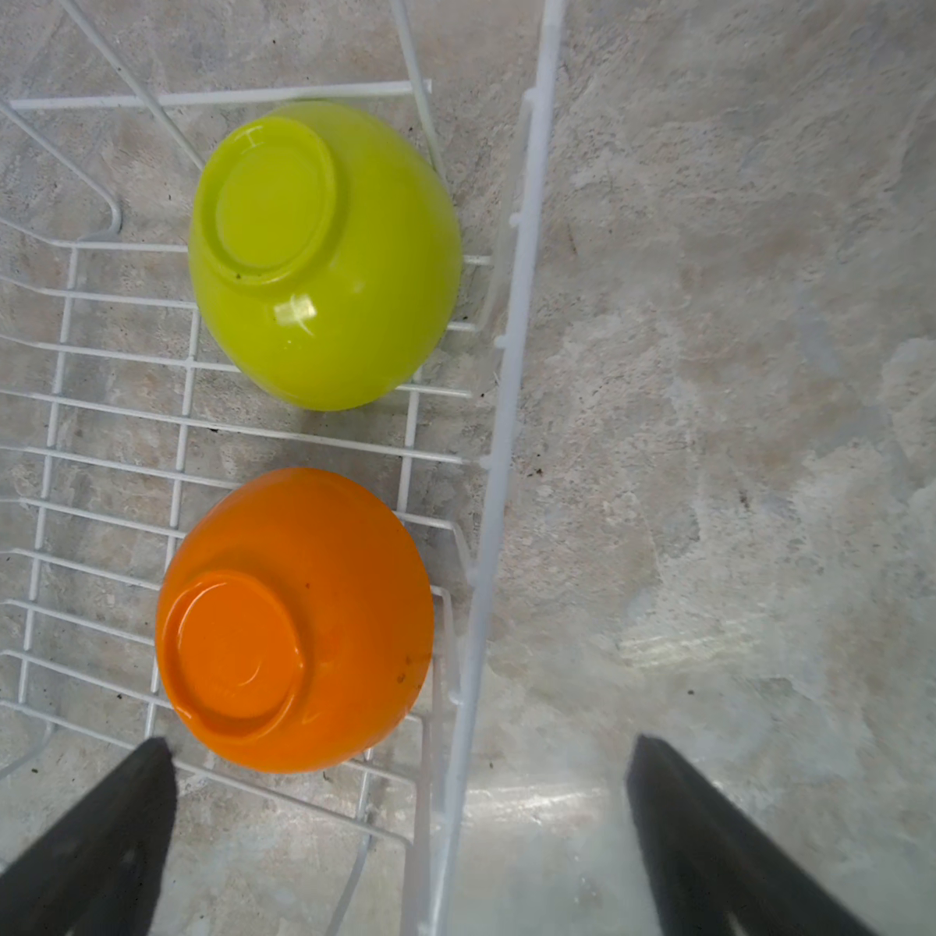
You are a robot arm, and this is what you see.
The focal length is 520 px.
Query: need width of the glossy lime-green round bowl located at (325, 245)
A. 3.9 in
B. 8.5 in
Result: A
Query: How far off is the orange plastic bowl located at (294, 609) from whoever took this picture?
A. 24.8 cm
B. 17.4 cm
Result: B
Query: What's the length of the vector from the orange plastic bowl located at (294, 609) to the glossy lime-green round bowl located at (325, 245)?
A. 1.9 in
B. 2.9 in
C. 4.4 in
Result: C
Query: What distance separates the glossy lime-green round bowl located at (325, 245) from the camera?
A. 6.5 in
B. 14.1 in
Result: A
